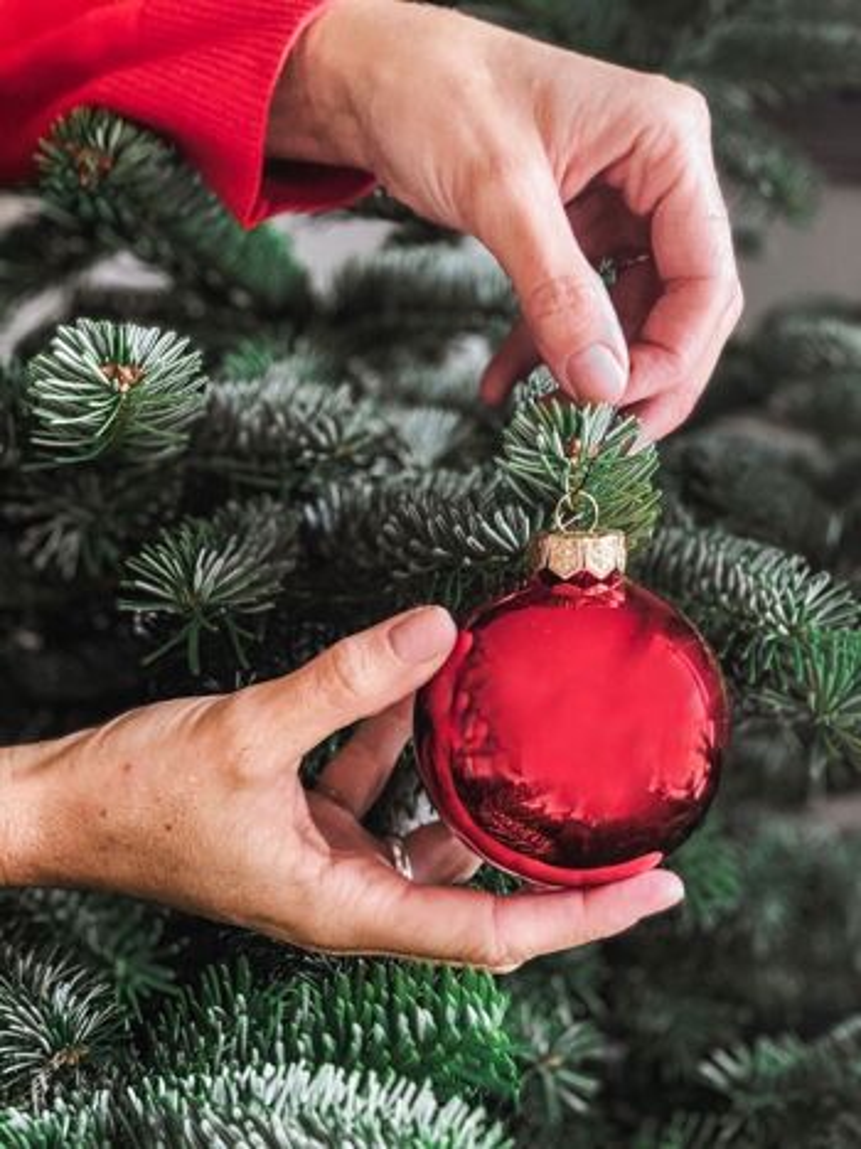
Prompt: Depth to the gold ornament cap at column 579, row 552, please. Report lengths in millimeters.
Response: ~505 mm

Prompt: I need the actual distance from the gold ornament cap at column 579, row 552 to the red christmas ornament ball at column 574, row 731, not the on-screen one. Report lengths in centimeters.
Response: ~4.5 cm

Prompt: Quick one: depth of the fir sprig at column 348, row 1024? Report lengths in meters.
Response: ~0.516 m

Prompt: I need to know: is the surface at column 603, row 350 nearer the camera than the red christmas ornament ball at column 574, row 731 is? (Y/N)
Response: N

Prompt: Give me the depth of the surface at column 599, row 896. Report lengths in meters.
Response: ~0.513 m

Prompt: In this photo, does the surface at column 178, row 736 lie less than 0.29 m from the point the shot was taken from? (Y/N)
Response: N

